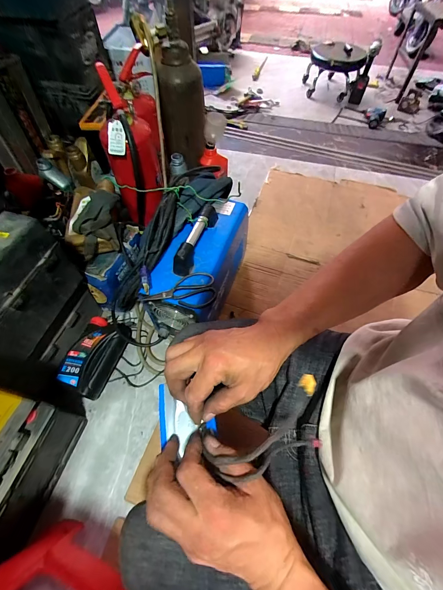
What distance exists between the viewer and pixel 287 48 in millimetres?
2187

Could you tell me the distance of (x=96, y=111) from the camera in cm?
77.0

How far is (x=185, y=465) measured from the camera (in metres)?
0.27

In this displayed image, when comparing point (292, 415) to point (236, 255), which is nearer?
point (292, 415)

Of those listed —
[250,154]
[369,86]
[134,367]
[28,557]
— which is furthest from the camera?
[369,86]

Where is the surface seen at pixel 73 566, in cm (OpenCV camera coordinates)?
(-24.3, 44.8, 45.0)

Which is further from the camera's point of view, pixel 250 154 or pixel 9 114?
pixel 250 154

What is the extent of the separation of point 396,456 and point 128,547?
1.277ft

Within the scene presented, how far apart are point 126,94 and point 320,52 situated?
1455mm

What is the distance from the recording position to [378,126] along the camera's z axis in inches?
60.70

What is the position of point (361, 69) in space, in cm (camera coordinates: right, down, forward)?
(84.2, -136.1, 164.8)

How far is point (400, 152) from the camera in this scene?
4.266 ft

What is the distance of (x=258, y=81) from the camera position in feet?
5.86

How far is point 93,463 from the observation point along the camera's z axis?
640 millimetres

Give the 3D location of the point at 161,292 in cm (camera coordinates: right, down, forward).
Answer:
(-13.0, -0.4, 59.6)

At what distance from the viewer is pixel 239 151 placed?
48.55 inches

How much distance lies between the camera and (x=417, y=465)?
231mm

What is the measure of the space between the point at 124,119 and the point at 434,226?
2.121 ft

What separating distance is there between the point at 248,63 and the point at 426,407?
248.5 cm

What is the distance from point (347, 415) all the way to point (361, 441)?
35 mm

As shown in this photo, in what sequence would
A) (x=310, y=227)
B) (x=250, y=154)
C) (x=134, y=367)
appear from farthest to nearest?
(x=250, y=154)
(x=310, y=227)
(x=134, y=367)

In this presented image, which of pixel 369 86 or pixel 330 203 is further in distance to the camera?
pixel 369 86

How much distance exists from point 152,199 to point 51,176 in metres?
0.40
